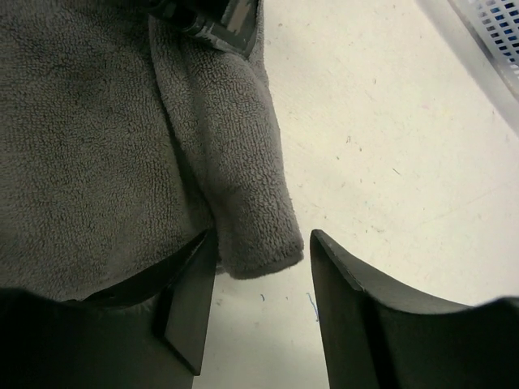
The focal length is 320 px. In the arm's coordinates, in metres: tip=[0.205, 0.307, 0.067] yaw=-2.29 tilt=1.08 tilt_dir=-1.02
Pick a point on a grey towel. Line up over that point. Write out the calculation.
Grey towel: pixel (103, 85)
Going straight down, the gripper lands at: (263, 237)
Gap right in the image: about -0.071 m
Gap up in the image: about 0.069 m
Image right, in the arm's axes = (cos(yaw), sin(yaw)) = (cos(-2.29), sin(-2.29)) = (-0.659, -0.752)
Image up, in the arm's axes = (-sin(yaw), cos(yaw)) = (0.752, -0.659)
Move = gap right * image right + gap up * image up = -0.071 * (-0.659, -0.752) + 0.069 * (0.752, -0.659) = (0.099, 0.008) m
Goal = tip + move = (0.205, 0.307) + (0.099, 0.008) = (0.304, 0.315) m
Distance to move = sqrt(0.099^2 + 0.008^2) = 0.099 m
Lined up to begin with (within 0.02 m)? 0.099 >= 0.02, so no
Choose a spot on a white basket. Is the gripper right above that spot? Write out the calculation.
White basket: pixel (492, 18)
Going straight down, the gripper lands at: (263, 237)
Gap right in the image: about 0.289 m
Gap up in the image: about 0.235 m
Image right, in the arm's axes = (cos(yaw), sin(yaw)) = (cos(-2.29), sin(-2.29)) = (-0.659, -0.752)
Image up, in the arm's axes = (-sin(yaw), cos(yaw)) = (0.752, -0.659)
Move = gap right * image right + gap up * image up = 0.289 * (-0.659, -0.752) + 0.235 * (0.752, -0.659) = (-0.014, -0.372) m
Goal = tip + move = (0.205, 0.307) + (-0.014, -0.372) = (0.191, -0.065) m
Distance to move = sqrt((-0.014)^2 + (-0.372)^2) = 0.372 m
Lined up (within 0.02 m)? 0.372 >= 0.02, so no
